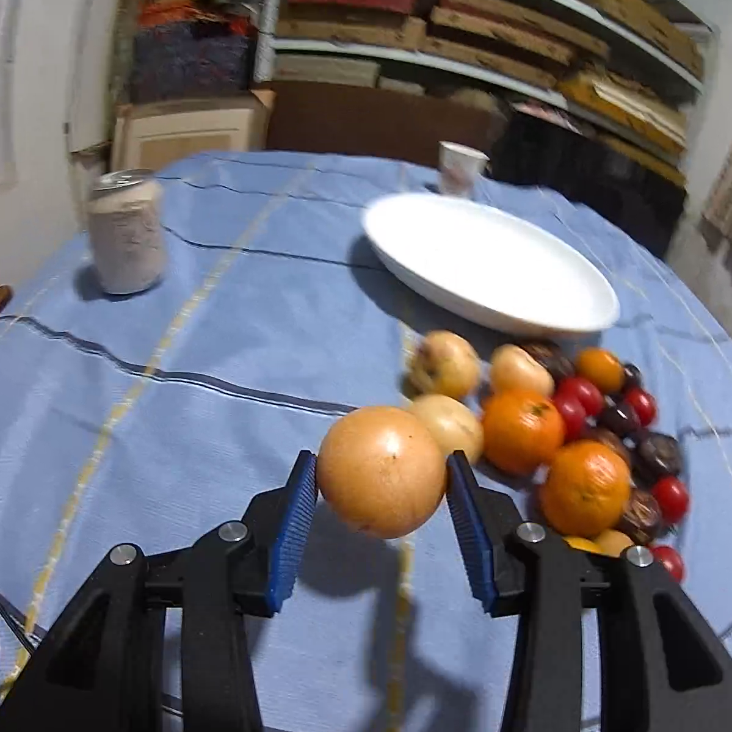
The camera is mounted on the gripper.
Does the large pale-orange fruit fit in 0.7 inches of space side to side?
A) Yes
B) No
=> B) No
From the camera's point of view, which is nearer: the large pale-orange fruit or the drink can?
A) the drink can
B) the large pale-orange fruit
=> B) the large pale-orange fruit
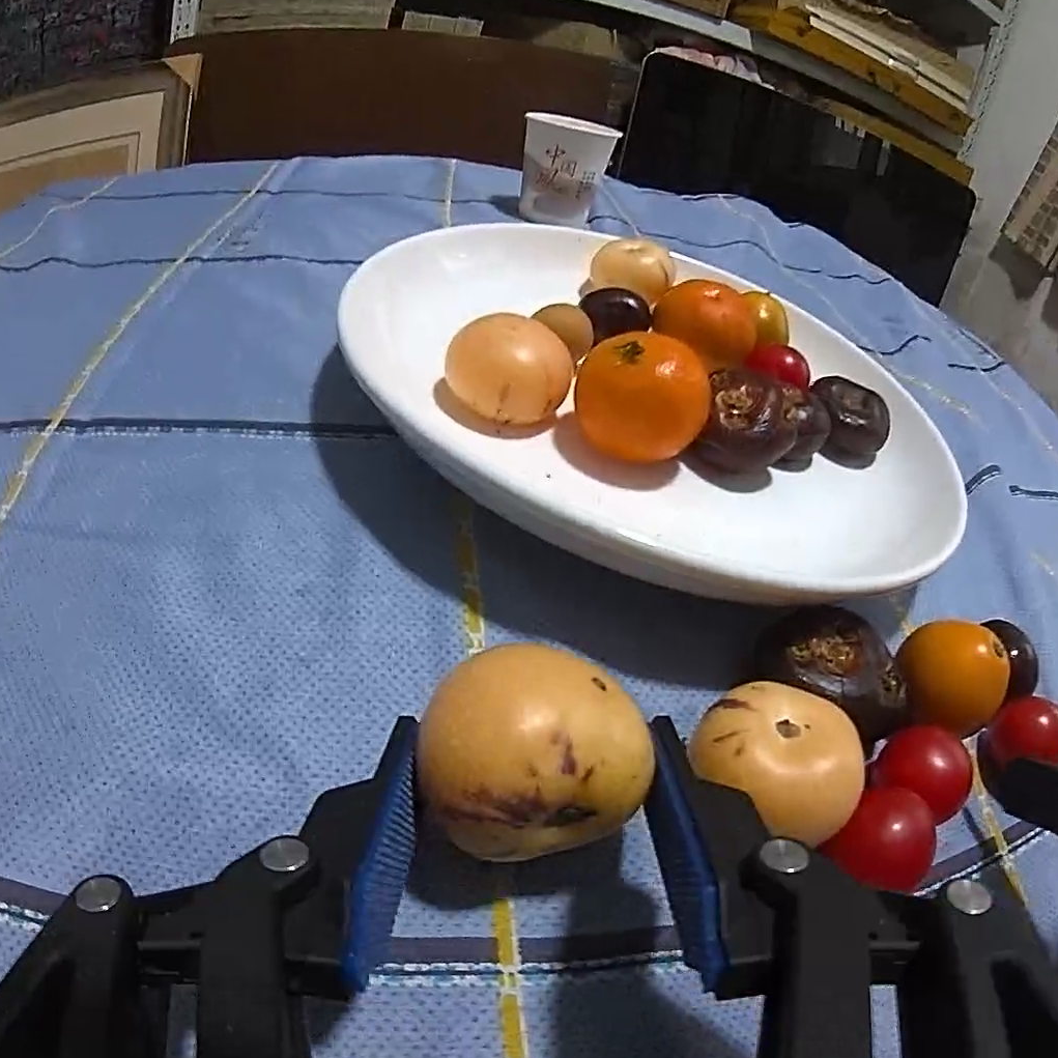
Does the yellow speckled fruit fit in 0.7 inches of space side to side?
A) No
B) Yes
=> A) No
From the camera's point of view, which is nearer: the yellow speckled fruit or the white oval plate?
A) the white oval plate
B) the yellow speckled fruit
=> B) the yellow speckled fruit
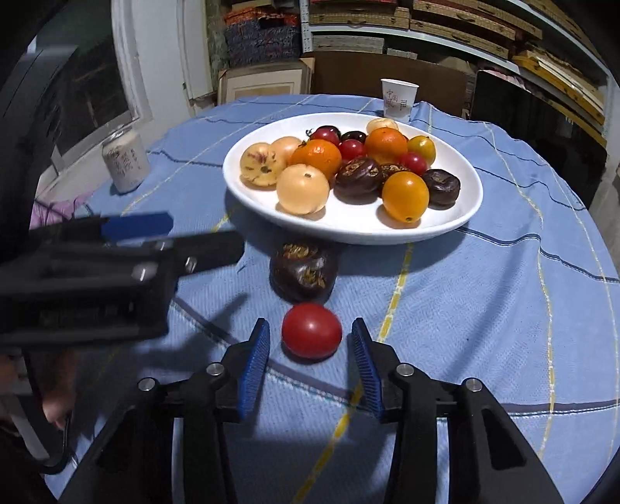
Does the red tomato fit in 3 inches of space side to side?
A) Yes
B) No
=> A) Yes
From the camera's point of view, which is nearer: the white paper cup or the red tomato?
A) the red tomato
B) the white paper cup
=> A) the red tomato
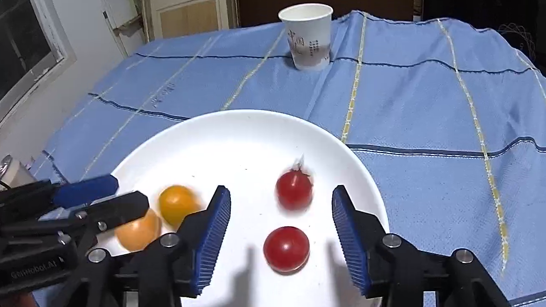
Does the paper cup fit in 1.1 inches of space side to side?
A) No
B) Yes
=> A) No
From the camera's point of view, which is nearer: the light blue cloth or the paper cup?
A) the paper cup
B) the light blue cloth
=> B) the light blue cloth
